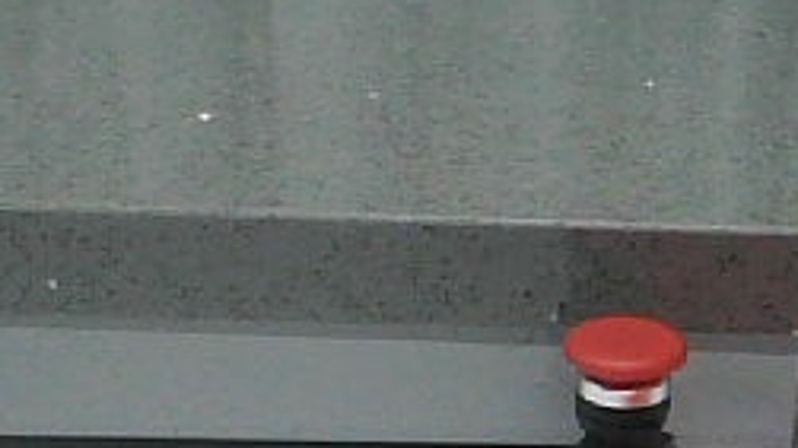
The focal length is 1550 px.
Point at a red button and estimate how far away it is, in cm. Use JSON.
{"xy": [618, 351], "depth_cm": 47.5}
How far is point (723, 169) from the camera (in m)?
0.587
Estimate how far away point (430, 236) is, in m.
0.523
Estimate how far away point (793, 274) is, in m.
0.533
